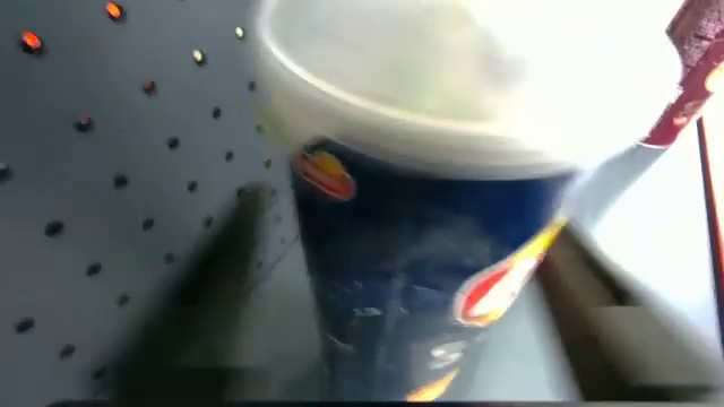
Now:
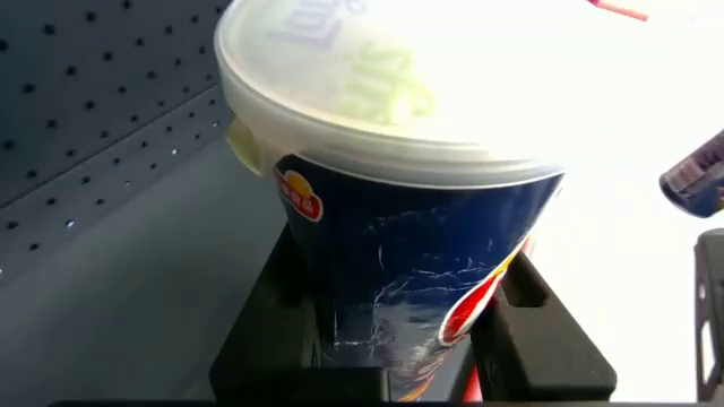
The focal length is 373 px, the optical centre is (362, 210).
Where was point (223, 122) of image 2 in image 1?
hidden
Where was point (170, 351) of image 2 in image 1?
out of view
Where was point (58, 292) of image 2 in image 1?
out of view
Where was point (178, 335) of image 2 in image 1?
out of view
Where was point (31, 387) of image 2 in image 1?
out of view
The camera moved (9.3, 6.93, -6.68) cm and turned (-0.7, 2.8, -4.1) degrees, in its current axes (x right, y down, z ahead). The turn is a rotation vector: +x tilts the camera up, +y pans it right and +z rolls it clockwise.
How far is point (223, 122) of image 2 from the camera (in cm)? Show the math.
Same point in image 1: hidden, so can't triangulate
Depth ≈ 36.2 cm
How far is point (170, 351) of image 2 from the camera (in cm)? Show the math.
Same point in image 1: out of view, so can't triangulate
Depth ≈ 23.4 cm
